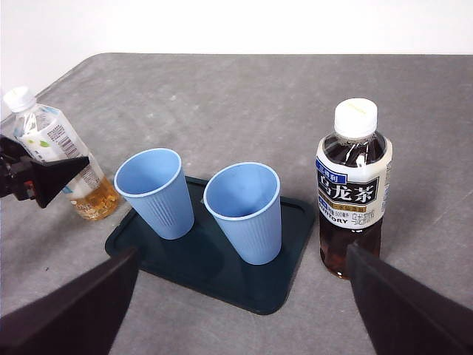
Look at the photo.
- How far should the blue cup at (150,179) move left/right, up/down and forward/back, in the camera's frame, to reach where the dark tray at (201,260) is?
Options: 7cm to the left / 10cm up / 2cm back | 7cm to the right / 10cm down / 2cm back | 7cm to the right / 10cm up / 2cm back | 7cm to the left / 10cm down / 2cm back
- 7cm to the right / 10cm down / 2cm back
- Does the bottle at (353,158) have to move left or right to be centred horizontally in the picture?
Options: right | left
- left
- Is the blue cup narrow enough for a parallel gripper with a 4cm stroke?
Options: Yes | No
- No
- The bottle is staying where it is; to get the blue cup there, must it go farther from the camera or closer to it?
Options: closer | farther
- closer
